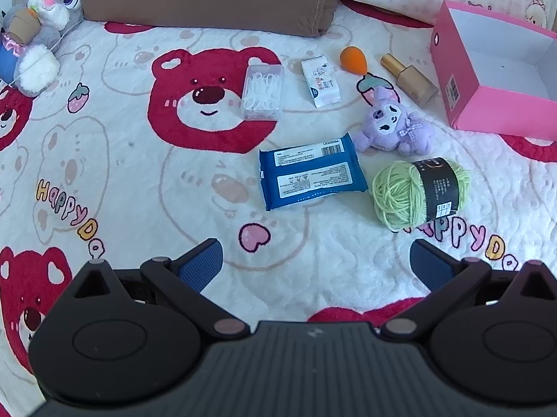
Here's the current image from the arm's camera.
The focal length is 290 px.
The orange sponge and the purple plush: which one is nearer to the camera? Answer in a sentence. Looking at the orange sponge and the purple plush, the camera sits closer to the purple plush.
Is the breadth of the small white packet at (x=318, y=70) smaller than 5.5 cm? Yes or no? Yes
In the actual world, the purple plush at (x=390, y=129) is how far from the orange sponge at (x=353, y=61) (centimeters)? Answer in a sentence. Measured in 3D, the distance from the purple plush at (x=390, y=129) to the orange sponge at (x=353, y=61) is 14.0 cm.
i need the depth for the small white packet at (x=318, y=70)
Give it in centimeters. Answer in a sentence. Measured from the camera, the small white packet at (x=318, y=70) is 44.0 cm away.
